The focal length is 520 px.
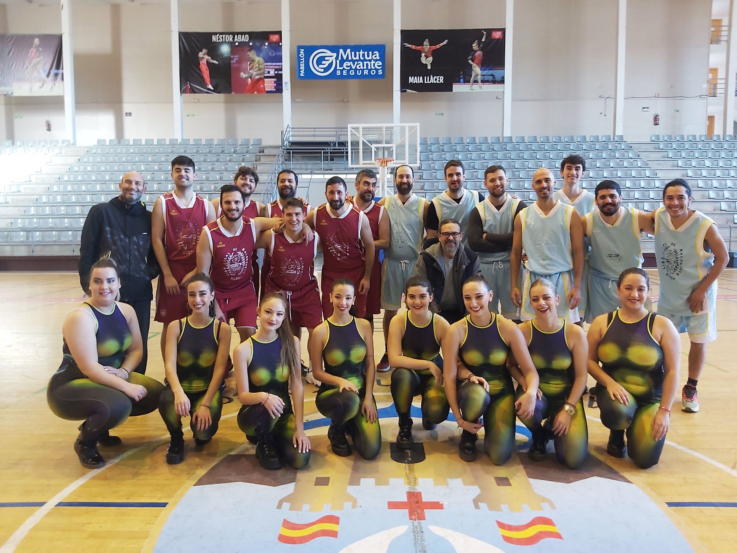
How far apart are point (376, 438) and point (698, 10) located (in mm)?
19518

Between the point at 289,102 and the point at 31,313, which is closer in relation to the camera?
the point at 31,313

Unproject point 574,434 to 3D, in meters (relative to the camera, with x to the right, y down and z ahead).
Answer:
(1.09, 0.84, 2.78)

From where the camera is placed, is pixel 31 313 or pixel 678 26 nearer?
pixel 31 313

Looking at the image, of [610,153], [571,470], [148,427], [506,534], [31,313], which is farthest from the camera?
[610,153]

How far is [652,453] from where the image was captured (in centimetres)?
277

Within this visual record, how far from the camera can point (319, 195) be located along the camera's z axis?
582 inches

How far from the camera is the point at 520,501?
247cm

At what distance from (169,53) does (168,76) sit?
2.39 ft

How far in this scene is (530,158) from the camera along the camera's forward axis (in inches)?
578

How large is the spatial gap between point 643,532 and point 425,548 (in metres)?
0.94

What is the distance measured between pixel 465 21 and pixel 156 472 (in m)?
17.3

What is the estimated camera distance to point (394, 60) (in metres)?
15.3

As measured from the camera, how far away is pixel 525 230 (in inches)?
151

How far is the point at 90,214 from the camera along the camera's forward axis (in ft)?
12.0

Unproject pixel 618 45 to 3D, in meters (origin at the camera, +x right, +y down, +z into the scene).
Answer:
(7.28, -6.72, 15.24)

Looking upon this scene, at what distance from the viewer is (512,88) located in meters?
17.0

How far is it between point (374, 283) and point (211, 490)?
87.2 inches

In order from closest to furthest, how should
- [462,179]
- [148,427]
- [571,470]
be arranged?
[571,470] < [148,427] < [462,179]

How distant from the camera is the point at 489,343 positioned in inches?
117

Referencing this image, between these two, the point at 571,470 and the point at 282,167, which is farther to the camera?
the point at 282,167

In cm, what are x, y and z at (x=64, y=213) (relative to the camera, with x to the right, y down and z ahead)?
(-761, -157, 1308)

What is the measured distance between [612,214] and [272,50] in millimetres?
14347
